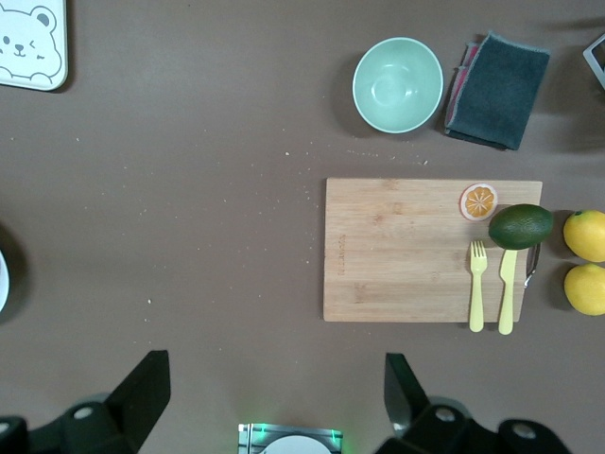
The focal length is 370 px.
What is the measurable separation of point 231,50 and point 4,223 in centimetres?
45.9

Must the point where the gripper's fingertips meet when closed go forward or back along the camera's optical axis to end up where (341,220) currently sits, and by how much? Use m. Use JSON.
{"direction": "forward", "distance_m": 0.403}

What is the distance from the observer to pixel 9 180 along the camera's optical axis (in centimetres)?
56.9

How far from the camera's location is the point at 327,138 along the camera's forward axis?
0.549 meters

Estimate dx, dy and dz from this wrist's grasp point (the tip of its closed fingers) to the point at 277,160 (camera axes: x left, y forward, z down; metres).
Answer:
(0.031, 0.393, -0.164)

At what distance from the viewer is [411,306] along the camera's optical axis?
601 millimetres

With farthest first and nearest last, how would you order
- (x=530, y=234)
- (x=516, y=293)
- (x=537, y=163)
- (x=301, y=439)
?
(x=301, y=439) > (x=516, y=293) > (x=537, y=163) > (x=530, y=234)

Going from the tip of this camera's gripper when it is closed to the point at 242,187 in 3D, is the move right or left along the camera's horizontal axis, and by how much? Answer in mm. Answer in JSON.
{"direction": "left", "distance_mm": 86}

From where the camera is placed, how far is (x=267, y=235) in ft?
1.923

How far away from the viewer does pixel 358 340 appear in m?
0.629

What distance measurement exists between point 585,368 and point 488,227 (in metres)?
0.333

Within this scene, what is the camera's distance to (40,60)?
52.3 centimetres

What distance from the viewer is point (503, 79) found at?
0.510 m

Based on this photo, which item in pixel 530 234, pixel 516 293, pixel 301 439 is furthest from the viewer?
pixel 301 439

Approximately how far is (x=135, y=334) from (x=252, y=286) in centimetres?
22.7

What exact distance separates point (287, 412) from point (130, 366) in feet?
0.965

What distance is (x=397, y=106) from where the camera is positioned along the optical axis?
52.2 centimetres

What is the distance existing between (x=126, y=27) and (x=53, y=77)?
130 millimetres

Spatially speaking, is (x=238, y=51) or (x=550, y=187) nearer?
(x=238, y=51)

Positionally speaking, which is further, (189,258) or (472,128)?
(189,258)

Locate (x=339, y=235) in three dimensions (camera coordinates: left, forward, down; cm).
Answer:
(-5.5, 57.2, 1.2)

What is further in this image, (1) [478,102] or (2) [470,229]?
(2) [470,229]

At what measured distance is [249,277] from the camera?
604mm

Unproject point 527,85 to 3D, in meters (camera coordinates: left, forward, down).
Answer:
(-0.314, 0.513, -0.202)

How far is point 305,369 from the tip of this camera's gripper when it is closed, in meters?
0.517

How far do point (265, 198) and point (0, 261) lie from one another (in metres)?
0.429

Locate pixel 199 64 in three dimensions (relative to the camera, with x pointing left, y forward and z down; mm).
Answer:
(151, 526, -237)
